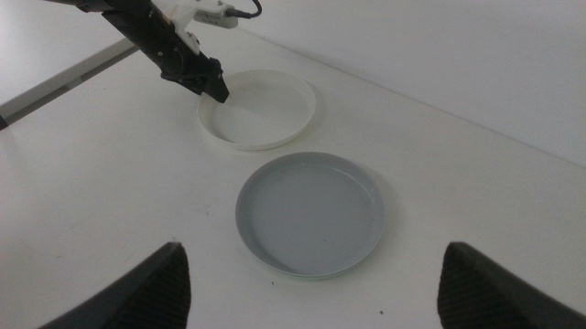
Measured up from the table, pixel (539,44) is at 14.9 cm.
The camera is 43.2 cm above the table.
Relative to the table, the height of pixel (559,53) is 14.6 cm.
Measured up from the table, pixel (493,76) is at 8.7 cm.
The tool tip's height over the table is 32.2 cm.
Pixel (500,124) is 1.7 cm above the table.
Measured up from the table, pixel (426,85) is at 3.5 cm.
